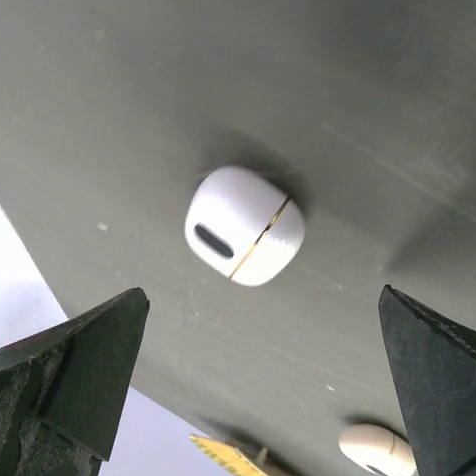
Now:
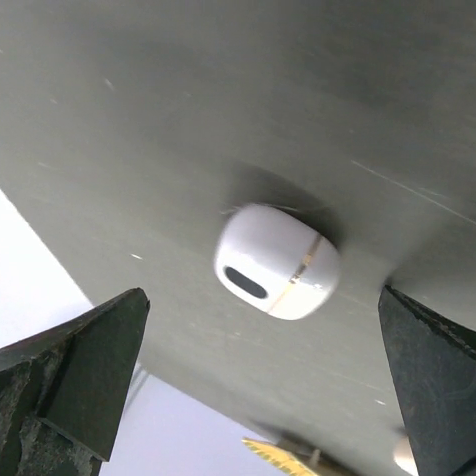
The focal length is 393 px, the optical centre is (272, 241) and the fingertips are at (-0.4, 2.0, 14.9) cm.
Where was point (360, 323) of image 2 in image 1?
[318, 299]
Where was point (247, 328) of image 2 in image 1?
[207, 307]
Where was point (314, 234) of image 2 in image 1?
[283, 196]
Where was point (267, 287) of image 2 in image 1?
[233, 246]
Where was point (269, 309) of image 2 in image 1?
[232, 273]
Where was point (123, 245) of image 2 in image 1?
[90, 215]
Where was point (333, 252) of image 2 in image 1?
[299, 216]
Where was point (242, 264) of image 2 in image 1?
[213, 221]
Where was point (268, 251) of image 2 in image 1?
[239, 210]
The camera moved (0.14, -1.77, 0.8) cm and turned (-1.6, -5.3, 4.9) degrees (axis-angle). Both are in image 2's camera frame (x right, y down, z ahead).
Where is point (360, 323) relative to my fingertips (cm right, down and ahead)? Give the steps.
Same point in image 1: (318, 299)
Lens distortion: small
With the camera's turn undone = (318, 299) rotated by (1.6, 5.3, -4.9) degrees = (359, 283)
Shift in y = 283 - 323 = -40 px
Pixels from centre = 283 - 241 = 42 px
Depth = (focal length * move down - pixels from centre * move ahead) / shift = (393 * (-1.77) - 42 * 0.8) / (-40) = (-695.61 - 33.6) / (-40) = -729.21 / (-40) = 18.2 cm
Right of the camera = (x - centre x) * depth / focal length = (360 - 272) * 18.2 / 393 = 4.1 cm
Down from the camera = (y - centre y) * depth / focal length = (323 - 241) * 18.2 / 393 = 3.8 cm
Offset = (right, down, depth) - fingertips = (4.1, 3.8, 18.2) - (-0.4, 2.0, 14.9) = (4.5, 1.8, 3.3) cm
Between the fingers? no
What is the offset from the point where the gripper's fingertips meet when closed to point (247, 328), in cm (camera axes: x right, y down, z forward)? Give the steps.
Same point in image 1: (207, 307)
Lens distortion: small
With the camera's turn undone = (207, 307) rotated by (1.6, 5.3, -4.9) degrees = (249, 299)
Shift in y = 299 - 328 = -29 px
Pixels from centre = 299 - 241 = 58 px
Depth = (focal length * move down - pixels from centre * move ahead) / shift = (393 * (-1.77) - 58 * 0.8) / (-29) = (-695.61 - 46.4) / (-29) = -742.01 / (-29) = 25.6 cm
Right of the camera = (x - centre x) * depth / focal length = (247 - 272) * 25.6 / 393 = -1.6 cm
Down from the camera = (y - centre y) * depth / focal length = (328 - 241) * 25.6 / 393 = 5.7 cm
Offset = (right, down, depth) - fingertips = (-1.6, 5.7, 25.6) - (-0.4, 2.0, 14.9) = (-1.2, 3.7, 10.7) cm
Between the fingers? no
